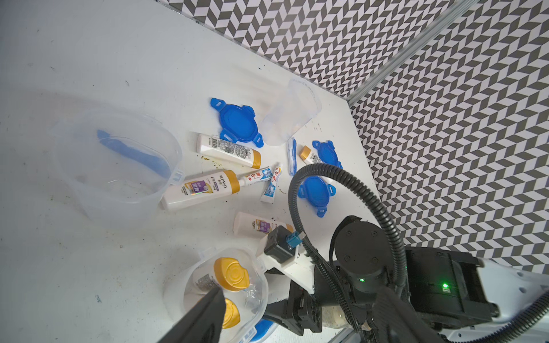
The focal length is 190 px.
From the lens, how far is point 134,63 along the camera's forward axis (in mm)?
340

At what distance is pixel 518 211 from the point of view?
517 millimetres

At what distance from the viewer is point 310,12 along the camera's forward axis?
53.3 cm

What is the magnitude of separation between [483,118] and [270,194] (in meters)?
0.673

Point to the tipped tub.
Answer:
(89, 183)

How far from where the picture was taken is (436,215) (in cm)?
65.8

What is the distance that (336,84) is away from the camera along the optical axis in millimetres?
805

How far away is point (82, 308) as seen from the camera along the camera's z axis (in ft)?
0.691

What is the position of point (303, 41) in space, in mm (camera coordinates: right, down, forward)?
(38, -416, 597)

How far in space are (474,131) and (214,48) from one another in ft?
2.553

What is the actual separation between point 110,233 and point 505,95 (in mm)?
934

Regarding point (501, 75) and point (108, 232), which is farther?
point (501, 75)

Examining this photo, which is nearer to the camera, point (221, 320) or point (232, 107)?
point (221, 320)

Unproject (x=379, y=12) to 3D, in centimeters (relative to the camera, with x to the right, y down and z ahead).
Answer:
(26.5, -49.1, 58.7)

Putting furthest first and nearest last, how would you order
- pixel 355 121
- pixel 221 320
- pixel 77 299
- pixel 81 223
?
pixel 355 121, pixel 81 223, pixel 77 299, pixel 221 320

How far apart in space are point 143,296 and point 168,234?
0.247ft

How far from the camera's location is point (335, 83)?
2.623 ft

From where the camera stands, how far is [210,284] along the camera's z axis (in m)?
0.202
